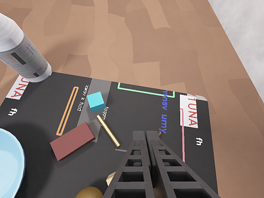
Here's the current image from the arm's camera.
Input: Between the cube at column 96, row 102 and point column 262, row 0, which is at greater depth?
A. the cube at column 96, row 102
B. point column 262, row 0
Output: B
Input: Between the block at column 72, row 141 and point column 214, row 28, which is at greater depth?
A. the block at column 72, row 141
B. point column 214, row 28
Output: B
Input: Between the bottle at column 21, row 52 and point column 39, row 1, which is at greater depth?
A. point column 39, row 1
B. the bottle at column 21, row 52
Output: A
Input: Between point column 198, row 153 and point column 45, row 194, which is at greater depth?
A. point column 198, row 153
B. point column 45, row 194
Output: A
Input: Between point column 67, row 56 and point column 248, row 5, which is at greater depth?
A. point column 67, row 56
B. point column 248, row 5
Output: B
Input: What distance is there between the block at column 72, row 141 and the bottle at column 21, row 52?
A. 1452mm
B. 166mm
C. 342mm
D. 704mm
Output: B
